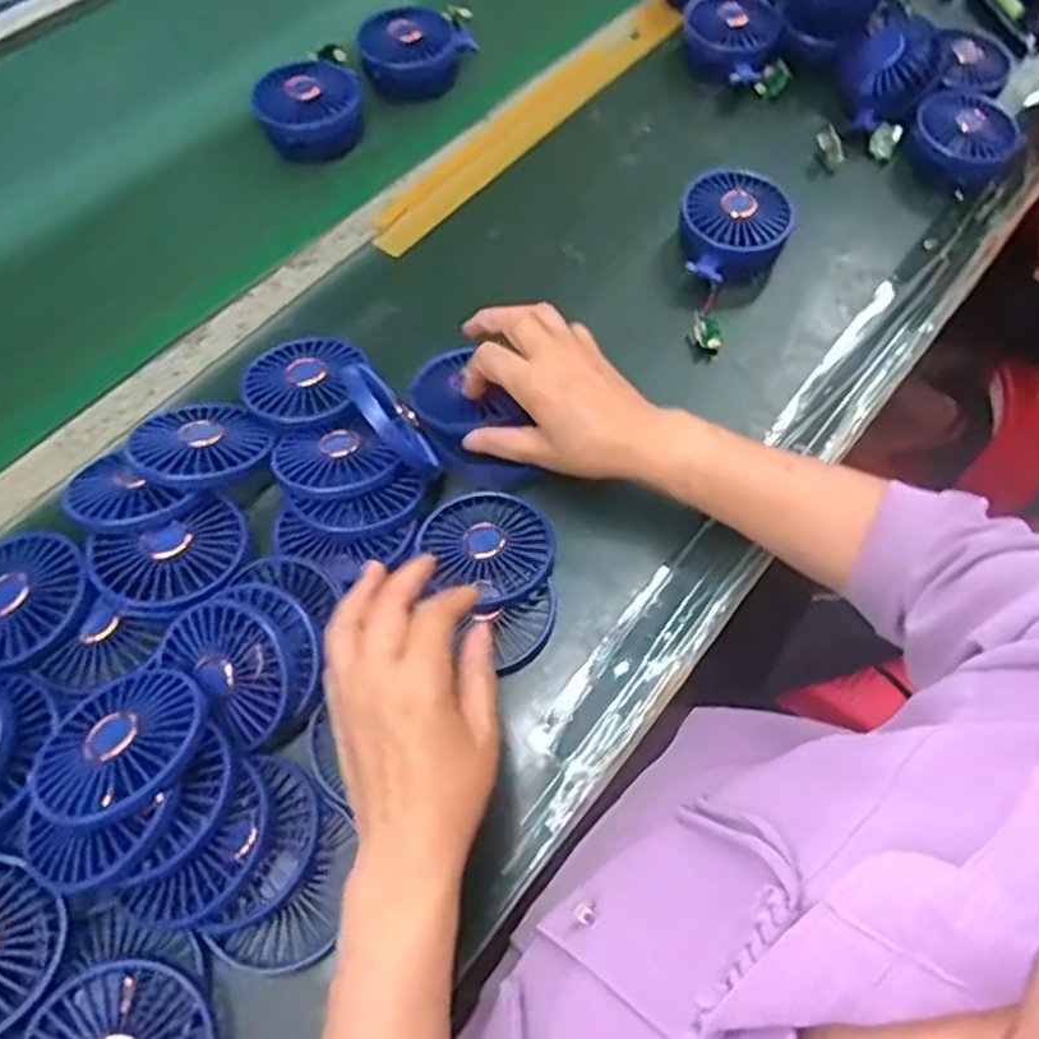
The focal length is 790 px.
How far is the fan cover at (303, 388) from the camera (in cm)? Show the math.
Endpoints: (253, 360), (365, 360)
Actual size ≈ 7.9 cm
Size in the image = 365 - 253 = 112 px
Depth = focal length * actual size / size in the image = 790 * 7.9 / 112 = 55.7 cm
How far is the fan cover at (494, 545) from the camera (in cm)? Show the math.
Endpoints: (414, 549), (557, 549)
Actual size ≈ 9.2 cm
Size in the image = 557 - 414 = 143 px
Depth = focal length * actual size / size in the image = 790 * 9.2 / 143 = 50.8 cm
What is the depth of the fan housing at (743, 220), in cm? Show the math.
Endpoints: (736, 169), (736, 285)
Actual size ≈ 9.3 cm
Size in the image = 285 - 169 = 116 px
Depth = focal length * actual size / size in the image = 790 * 9.3 / 116 = 63.3 cm
